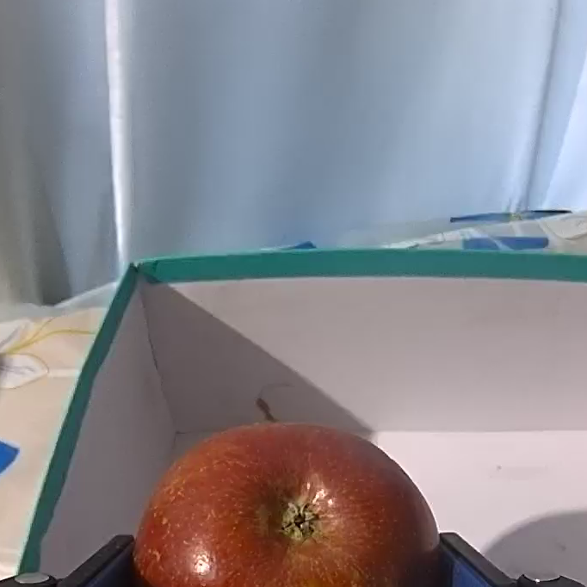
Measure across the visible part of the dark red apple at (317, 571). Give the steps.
Physical size ≈ 5.9 cm
Endpoints: (134, 571), (437, 571)
Apparent size = 437 - 134 = 303 px
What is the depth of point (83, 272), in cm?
44.2
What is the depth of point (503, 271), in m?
0.254
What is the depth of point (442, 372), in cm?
29.5
